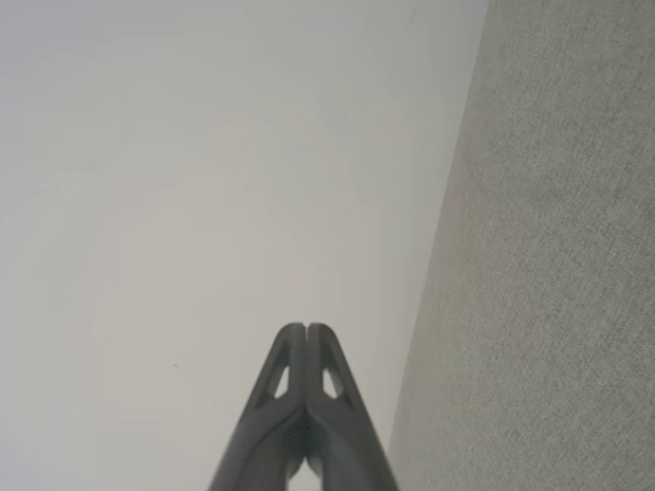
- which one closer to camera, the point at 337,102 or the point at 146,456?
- The point at 337,102 is closest.
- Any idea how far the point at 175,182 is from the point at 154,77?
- 11 cm or so.
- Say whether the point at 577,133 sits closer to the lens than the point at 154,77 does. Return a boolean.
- True
